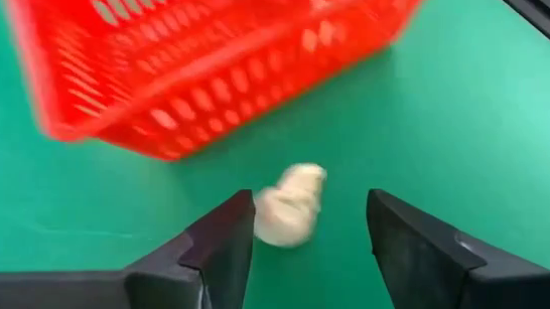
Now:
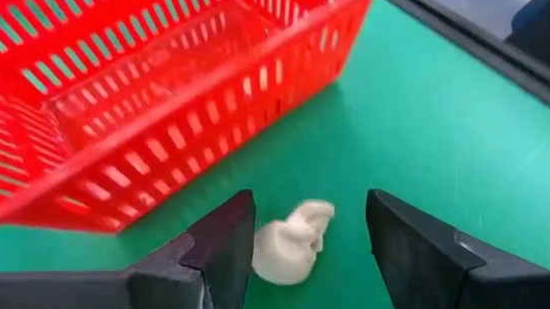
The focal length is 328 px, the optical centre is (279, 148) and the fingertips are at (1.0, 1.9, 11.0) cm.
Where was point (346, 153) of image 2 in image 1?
[388, 123]
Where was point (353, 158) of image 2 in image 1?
[394, 129]
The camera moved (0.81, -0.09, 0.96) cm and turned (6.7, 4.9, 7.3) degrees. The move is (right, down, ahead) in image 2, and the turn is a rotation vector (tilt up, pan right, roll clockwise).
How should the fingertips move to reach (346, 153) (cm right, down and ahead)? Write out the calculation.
Match in image 1: (388, 123)
Lens distortion: small, but the parallax is too slight for a reliable depth
Estimated depth: about 16.1 cm
Right of the camera = (x - centre x) * depth / focal length = (346 - 279) * 16.1 / 328 = 3.3 cm
Down from the camera = (y - centre y) * depth / focal length = (153 - 148) * 16.1 / 328 = 0.2 cm
From the fingertips = (right, down, depth) - fingertips = (3.3, 0.2, 16.1) - (1.0, 1.9, 11.0) = (2.3, -1.7, 5.1) cm
Between the fingers? no
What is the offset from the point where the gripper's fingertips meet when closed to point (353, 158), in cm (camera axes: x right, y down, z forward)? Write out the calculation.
Match in image 1: (394, 129)
Lens distortion: small, but the parallax is too slight for a reliable depth
Estimated depth: about 15.9 cm
Right of the camera = (x - centre x) * depth / focal length = (353 - 279) * 15.9 / 328 = 3.6 cm
Down from the camera = (y - centre y) * depth / focal length = (158 - 148) * 15.9 / 328 = 0.5 cm
From the fingertips = (right, down, depth) - fingertips = (3.6, 0.5, 15.9) - (1.0, 1.9, 11.0) = (2.6, -1.4, 4.9) cm
Between the fingers? no
